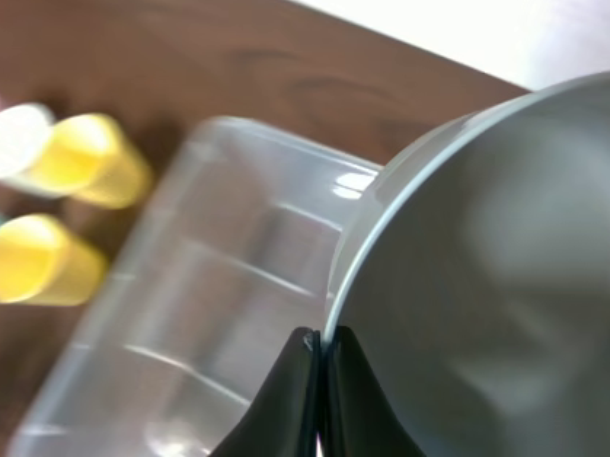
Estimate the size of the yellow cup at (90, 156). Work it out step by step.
Physical span: about 10.3 cm
Edges: (47, 144), (152, 174)
Span in pixels = sqrt((152 - 47)^2 + (174 - 144)^2) = 109 px
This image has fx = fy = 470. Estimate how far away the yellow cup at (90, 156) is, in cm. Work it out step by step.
Depth = focal length * physical span / span in pixels = 470 * 10.3 / 109 = 44.4 cm
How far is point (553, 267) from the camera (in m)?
0.140
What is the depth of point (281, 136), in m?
0.335
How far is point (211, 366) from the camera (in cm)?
41.5
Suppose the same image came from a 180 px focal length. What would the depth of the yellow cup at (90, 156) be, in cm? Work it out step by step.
Depth = focal length * physical span / span in pixels = 180 * 10.3 / 109 = 17.0 cm
